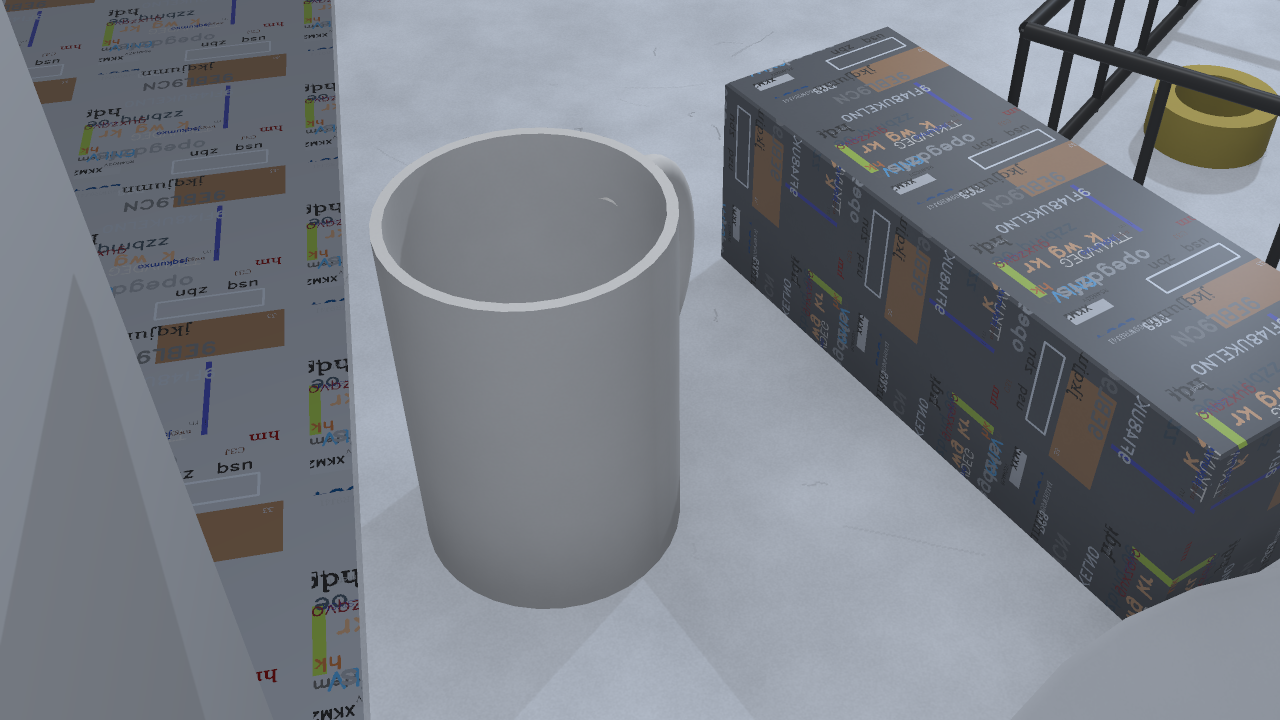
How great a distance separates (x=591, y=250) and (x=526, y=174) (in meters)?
0.030

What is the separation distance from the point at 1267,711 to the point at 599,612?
0.570ft

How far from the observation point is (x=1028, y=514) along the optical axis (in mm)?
384

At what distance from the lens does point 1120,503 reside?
34.7 cm

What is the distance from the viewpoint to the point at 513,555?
35.8cm

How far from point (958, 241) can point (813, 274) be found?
0.072 m

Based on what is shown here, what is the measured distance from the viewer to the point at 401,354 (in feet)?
1.085

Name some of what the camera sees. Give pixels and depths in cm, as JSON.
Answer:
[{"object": "mug", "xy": [540, 382], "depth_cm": 31.4}]

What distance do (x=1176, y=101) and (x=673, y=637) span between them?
316 mm

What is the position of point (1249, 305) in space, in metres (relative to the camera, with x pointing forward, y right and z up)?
(0.350, 0.161, 0.014)

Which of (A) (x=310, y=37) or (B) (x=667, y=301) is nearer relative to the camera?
(B) (x=667, y=301)

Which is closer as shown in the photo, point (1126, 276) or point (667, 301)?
point (667, 301)

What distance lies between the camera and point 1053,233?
0.375m

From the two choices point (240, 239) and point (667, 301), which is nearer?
point (667, 301)

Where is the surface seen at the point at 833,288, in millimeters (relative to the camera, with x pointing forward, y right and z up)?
(429, 63, 23)

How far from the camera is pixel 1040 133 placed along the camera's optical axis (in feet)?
1.353

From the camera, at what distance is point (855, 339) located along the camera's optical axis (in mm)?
430

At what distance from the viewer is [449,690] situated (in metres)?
0.354
